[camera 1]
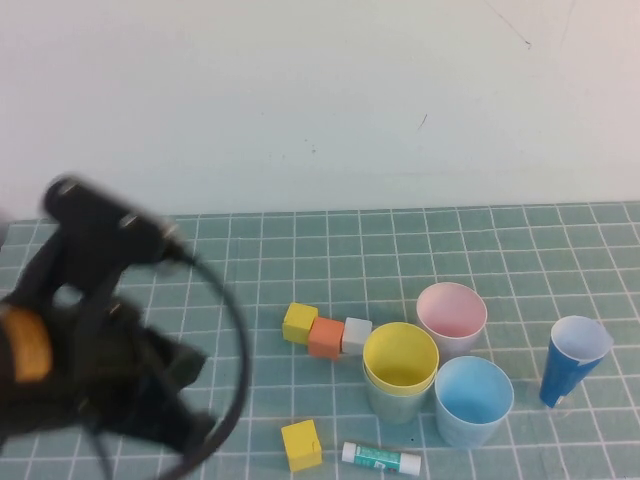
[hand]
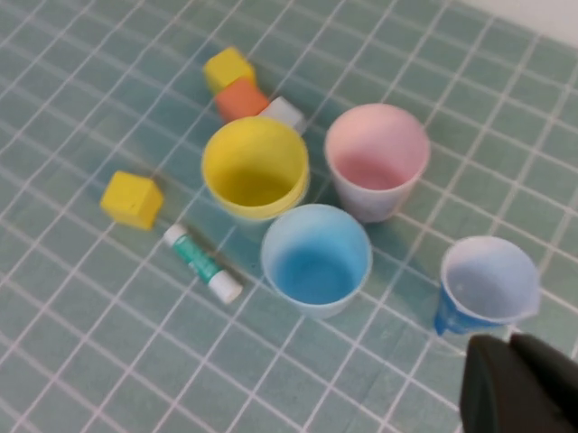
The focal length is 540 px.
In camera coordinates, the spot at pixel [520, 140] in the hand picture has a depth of 0.515 meters.
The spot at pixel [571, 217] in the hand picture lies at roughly 0.484 meters from the camera.
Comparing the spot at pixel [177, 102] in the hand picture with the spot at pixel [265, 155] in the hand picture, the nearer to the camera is the spot at pixel [265, 155] in the hand picture.
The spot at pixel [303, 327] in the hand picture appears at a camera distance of 0.457 meters.
